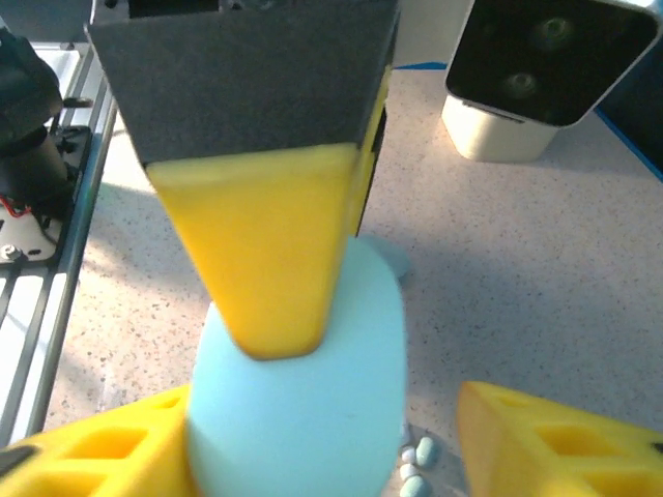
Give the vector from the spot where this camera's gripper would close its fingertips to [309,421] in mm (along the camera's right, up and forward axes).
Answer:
(-6, 5, -22)

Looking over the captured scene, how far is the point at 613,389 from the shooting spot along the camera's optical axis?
34.9 centimetres

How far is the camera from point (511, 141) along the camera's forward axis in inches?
19.71

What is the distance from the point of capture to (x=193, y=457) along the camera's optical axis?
2.90 inches

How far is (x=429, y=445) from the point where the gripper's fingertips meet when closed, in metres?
0.24

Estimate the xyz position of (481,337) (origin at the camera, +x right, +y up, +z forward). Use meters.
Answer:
(0.135, -0.077, 0.368)

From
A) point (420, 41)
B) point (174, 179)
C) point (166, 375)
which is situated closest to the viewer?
point (174, 179)

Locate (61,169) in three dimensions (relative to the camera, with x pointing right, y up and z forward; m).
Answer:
(-0.270, 0.083, 0.400)

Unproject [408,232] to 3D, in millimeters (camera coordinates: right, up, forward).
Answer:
(81, 22, 437)

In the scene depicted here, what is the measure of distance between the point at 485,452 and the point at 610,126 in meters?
0.72

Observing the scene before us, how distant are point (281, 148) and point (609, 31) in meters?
0.09

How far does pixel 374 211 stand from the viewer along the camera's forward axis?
452 millimetres

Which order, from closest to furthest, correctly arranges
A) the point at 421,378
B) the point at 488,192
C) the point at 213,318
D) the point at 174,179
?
the point at 174,179 < the point at 213,318 < the point at 421,378 < the point at 488,192

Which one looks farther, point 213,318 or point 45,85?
point 45,85

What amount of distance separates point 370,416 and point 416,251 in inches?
14.17

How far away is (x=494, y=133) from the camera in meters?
0.49

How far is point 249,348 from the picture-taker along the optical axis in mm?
73

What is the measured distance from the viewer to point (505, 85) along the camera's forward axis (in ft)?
0.37

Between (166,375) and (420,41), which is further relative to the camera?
(166,375)

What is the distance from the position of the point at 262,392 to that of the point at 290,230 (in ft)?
0.10

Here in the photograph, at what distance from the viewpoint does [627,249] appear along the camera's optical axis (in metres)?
0.46

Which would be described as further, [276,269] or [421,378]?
[421,378]

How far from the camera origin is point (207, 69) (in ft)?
0.19

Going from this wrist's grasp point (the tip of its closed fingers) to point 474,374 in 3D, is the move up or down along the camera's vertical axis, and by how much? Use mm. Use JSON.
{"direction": "down", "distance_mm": 69}

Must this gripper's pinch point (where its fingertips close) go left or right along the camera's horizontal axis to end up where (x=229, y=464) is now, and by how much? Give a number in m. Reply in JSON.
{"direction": "left", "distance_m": 0.019}

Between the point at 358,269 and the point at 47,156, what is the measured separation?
0.41 meters

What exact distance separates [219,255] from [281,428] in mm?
33
